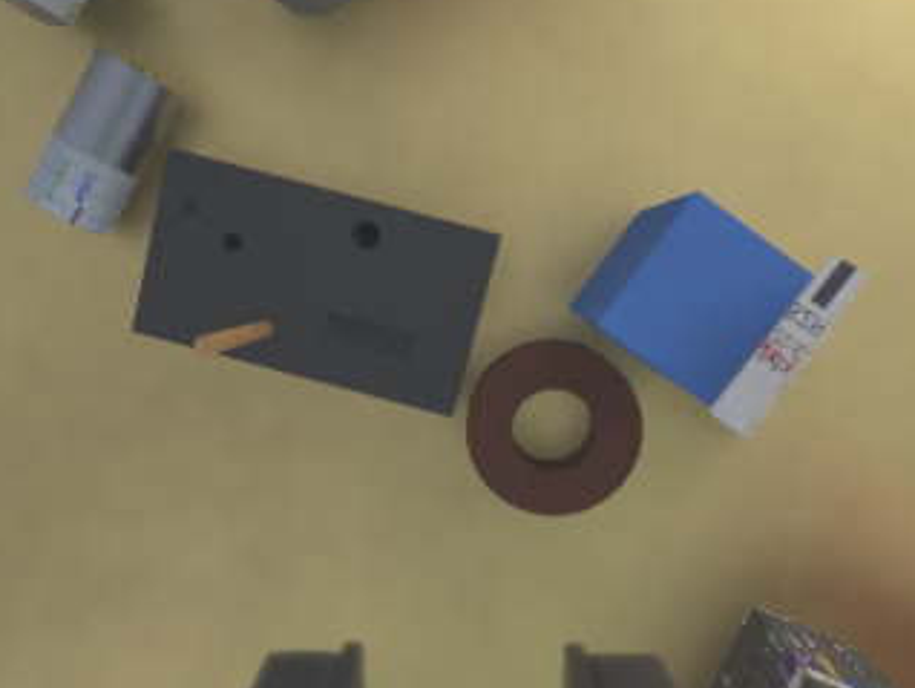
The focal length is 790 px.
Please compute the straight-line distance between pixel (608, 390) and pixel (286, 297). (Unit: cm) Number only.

12.5

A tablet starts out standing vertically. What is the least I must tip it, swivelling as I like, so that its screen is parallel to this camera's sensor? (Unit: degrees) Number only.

84

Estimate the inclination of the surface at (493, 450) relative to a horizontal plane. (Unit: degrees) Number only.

0

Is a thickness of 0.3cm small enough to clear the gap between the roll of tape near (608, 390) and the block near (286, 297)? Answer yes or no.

Yes.

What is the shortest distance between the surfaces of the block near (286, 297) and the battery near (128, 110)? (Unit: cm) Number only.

1.0

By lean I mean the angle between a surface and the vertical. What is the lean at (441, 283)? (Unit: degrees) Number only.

90

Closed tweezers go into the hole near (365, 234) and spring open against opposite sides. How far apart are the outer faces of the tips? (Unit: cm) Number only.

1.0

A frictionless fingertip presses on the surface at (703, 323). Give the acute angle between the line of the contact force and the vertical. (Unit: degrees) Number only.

0

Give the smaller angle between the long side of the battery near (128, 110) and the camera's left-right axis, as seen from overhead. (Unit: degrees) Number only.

58

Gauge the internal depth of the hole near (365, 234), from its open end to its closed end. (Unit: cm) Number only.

1.7

